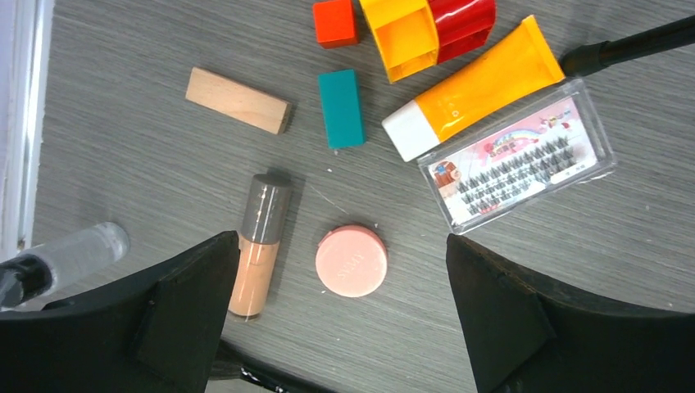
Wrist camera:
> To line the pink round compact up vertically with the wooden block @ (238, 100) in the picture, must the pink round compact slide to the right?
no
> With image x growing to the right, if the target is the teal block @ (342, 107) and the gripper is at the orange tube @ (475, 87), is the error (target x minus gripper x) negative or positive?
negative
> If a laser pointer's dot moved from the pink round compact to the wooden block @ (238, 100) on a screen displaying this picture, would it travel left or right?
left
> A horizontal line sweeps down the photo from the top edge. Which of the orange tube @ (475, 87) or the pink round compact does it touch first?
the orange tube
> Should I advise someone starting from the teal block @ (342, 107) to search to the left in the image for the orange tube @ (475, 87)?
no
